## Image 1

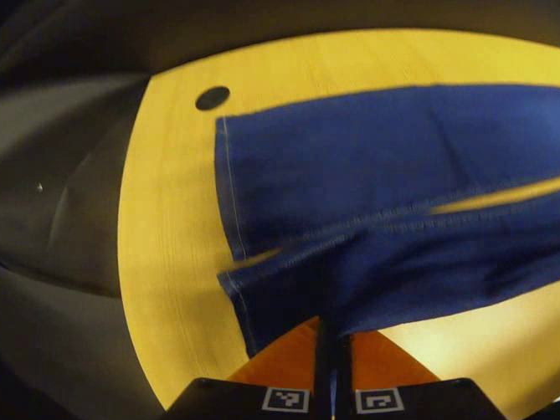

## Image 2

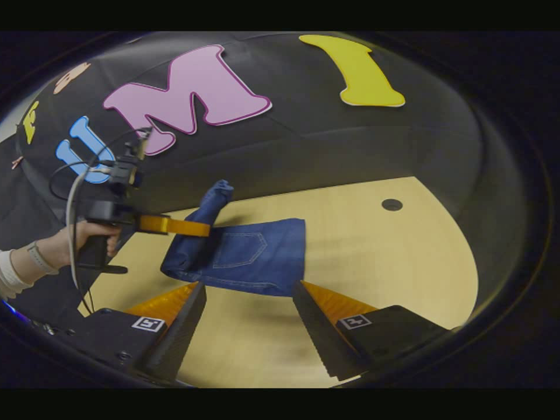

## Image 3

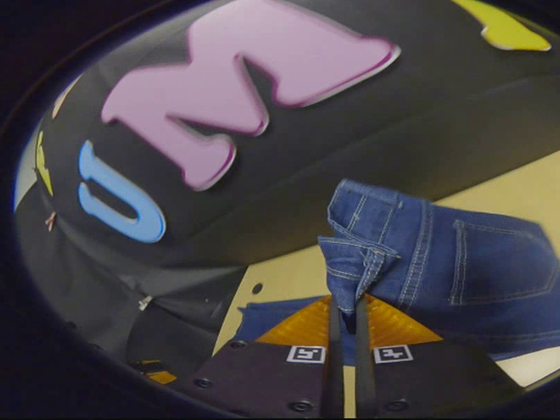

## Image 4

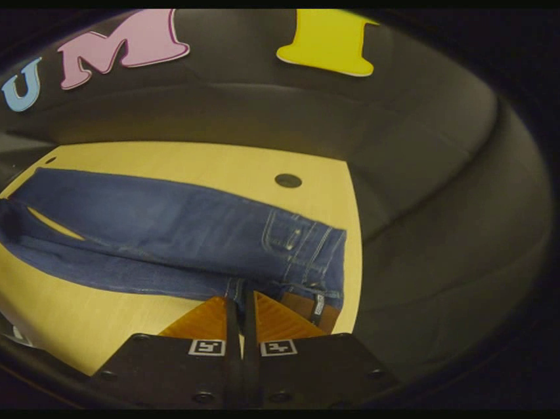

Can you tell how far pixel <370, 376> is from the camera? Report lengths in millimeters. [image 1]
80 millimeters from the camera.
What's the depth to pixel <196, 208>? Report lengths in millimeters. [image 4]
Around 294 millimeters.
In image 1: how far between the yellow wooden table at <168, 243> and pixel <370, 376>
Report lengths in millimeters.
They're about 270 millimeters apart.
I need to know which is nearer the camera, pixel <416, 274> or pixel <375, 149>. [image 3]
Pixel <416, 274> is the nearer one.
